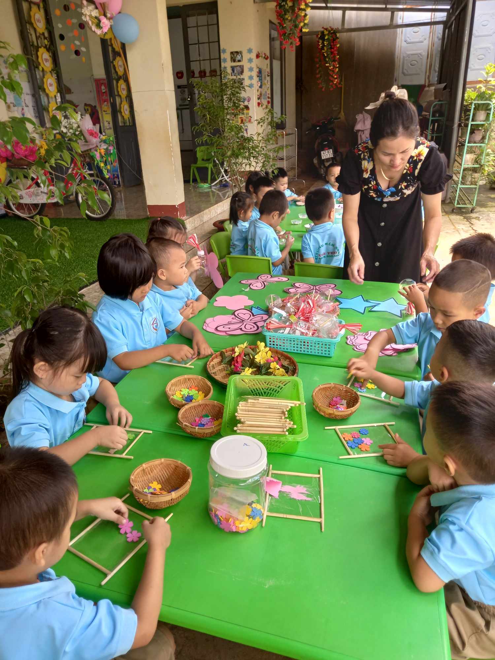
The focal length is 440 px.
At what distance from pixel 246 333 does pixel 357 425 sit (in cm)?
73

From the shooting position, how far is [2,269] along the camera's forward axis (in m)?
1.57

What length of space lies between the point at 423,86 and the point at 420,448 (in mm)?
10974

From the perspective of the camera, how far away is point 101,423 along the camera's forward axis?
1.39 meters

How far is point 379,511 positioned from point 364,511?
0.12 feet

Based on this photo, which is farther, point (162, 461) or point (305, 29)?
point (305, 29)

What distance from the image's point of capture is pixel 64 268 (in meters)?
4.20

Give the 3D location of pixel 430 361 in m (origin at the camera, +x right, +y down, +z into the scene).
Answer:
(0.59, 0.10, 1.40)

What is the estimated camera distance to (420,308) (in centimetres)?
191

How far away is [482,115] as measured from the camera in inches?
272

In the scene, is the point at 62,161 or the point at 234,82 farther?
the point at 234,82

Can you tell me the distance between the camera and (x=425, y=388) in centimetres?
137

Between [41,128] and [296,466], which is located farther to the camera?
[41,128]

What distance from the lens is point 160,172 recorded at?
533 centimetres

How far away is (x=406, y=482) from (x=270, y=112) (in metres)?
6.32

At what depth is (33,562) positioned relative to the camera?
2.59 feet

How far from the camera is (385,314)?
2.06 m

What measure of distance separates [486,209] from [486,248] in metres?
6.34

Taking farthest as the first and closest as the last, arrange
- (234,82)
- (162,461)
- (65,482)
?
(234,82)
(162,461)
(65,482)

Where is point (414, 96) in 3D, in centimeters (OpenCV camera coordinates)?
(398, -555, 1040)

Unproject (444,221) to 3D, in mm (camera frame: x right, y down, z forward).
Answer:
(3046, -1673, 6770)

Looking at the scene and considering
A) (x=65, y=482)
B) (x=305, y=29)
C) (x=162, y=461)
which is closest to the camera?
(x=65, y=482)

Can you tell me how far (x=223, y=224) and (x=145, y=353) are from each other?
2.79m
